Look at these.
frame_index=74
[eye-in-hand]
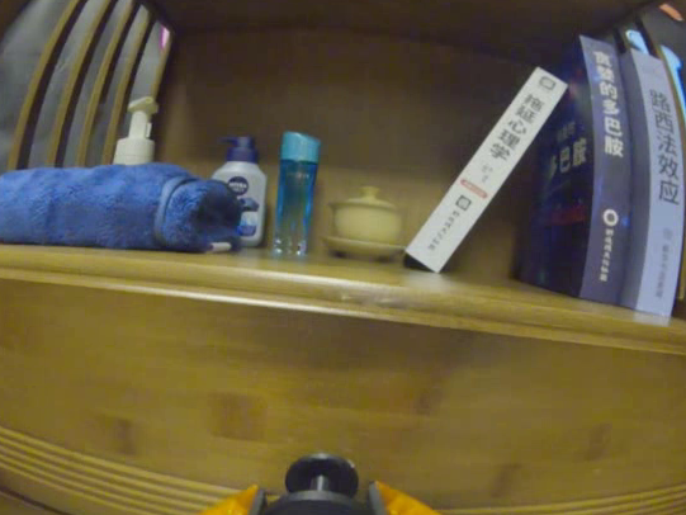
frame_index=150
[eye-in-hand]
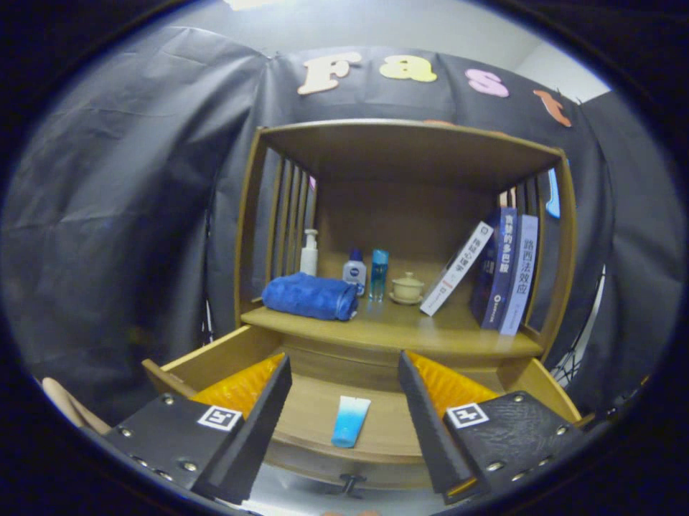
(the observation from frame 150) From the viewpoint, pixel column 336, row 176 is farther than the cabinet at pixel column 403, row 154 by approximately 21 centimeters.
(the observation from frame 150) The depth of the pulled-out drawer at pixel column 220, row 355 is 30 centimeters.
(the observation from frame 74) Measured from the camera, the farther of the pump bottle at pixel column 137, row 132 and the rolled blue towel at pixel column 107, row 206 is the pump bottle.
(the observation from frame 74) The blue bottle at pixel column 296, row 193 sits 43 centimeters from the camera.
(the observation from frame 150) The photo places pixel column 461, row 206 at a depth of 61 centimeters.
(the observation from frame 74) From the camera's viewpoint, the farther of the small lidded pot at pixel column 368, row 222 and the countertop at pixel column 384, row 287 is the small lidded pot.
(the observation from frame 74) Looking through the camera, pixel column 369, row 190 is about 43 centimeters away.
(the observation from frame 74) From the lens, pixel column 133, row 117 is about 41 centimeters away.
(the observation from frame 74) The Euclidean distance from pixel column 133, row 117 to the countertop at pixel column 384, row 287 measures 42 centimeters.
